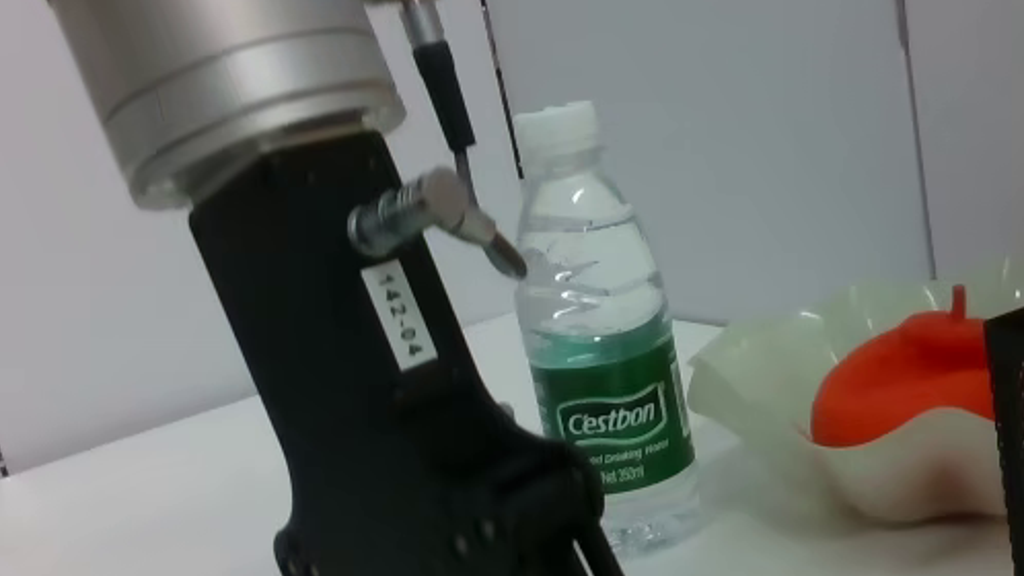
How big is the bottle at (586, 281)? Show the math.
True span: about 17.8 cm
Opposite edges: (547, 109), (647, 552)
Span in pixels = sqrt((647 - 547)^2 + (552 - 109)^2) = 454 px
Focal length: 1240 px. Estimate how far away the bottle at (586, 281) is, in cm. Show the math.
Distance from the camera = focal length * true span / span in pixels = 1240 * 17.8 / 454 = 48.6 cm
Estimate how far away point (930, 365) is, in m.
0.483
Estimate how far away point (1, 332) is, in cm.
79.7
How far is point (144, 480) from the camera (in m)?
0.728
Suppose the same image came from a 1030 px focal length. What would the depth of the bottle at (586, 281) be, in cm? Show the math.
Distance from the camera = focal length * true span / span in pixels = 1030 * 17.8 / 454 = 40.4 cm
